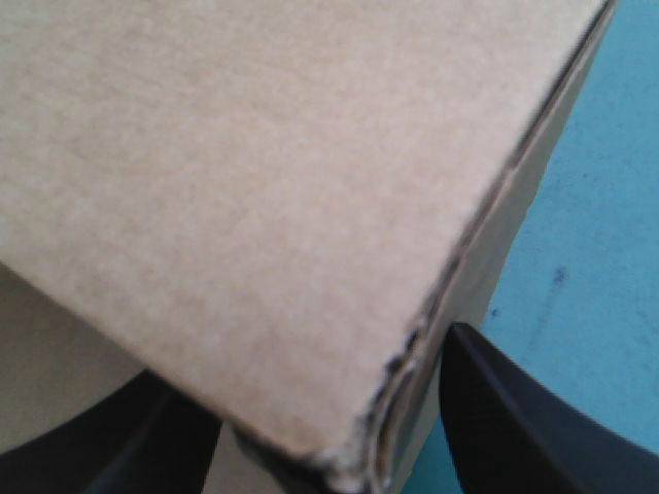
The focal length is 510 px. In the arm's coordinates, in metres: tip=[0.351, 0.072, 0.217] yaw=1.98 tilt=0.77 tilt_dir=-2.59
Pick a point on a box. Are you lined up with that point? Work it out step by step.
Box: pixel (269, 192)
Spot straight below the gripper: (333, 356)
Offset right in the picture ≈ -0.008 m
Offset up in the picture ≈ 0.022 m
Picture right, in the arm's axes = (cos(yaw), sin(yaw)) = (cos(1.98), sin(1.98)) = (-0.398, 0.917)
Picture up, in the arm's axes = (-sin(yaw), cos(yaw)) = (-0.917, -0.398)
Move = offset right · picture right + offset up · picture up = -0.008 · (-0.398, 0.917) + 0.022 · (-0.917, -0.398) = (-0.017, -0.016) m
New position = tip + move = (0.351, 0.072) + (-0.017, -0.016) = (0.334, 0.056) m
Distance to move = √((-0.017)² + (-0.016)²) = 0.023 m
Lined up (within 0.02 m)? 0.023 ≥ 0.02, so no
